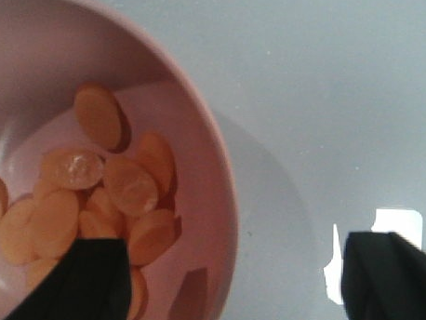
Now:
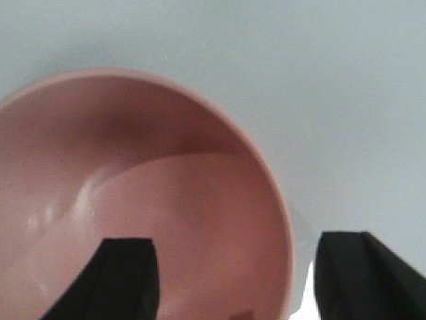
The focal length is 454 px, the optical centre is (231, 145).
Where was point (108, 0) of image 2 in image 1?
out of view
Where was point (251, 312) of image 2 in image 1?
moved
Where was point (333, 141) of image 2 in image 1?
[379, 54]
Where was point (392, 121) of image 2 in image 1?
out of view
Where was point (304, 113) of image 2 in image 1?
[341, 24]
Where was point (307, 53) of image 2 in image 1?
out of view
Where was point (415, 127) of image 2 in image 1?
out of view
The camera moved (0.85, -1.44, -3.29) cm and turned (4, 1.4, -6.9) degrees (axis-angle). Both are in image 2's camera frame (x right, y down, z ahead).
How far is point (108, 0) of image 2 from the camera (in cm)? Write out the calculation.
In image 1: out of view, so can't triangulate
Depth by eye ≈ 21.7 cm
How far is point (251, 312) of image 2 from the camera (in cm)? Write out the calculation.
In image 1: it moved, so can't triangulate
Depth by eye ≈ 19.0 cm
